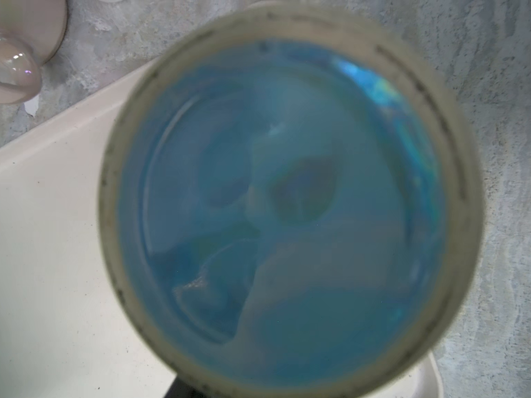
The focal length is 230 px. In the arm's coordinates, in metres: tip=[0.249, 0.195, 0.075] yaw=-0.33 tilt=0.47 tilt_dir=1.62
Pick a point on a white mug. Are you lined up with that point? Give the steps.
White mug: pixel (10, 32)
Spot straight below the gripper: (269, 278)
Error right in the image ≈ -0.175 m
Error up in the image ≈ 0.157 m
Image right, in the arm's axes = (cos(yaw), sin(yaw)) = (cos(-0.33), sin(-0.33)) = (0.946, -0.324)
Image up, in the arm's axes = (-sin(yaw), cos(yaw)) = (0.324, 0.946)
Move = error right × image right + error up × image up = -0.175 × (0.946, -0.324) + 0.157 × (0.324, 0.946) = (-0.115, 0.205) m
New position = tip + move = (0.249, 0.195) + (-0.115, 0.205) = (0.134, 0.400) m
Distance to move = √((-0.115)² + 0.205²) = 0.235 m
Lined up (within 0.02 m)? 0.235 ≥ 0.02, so no
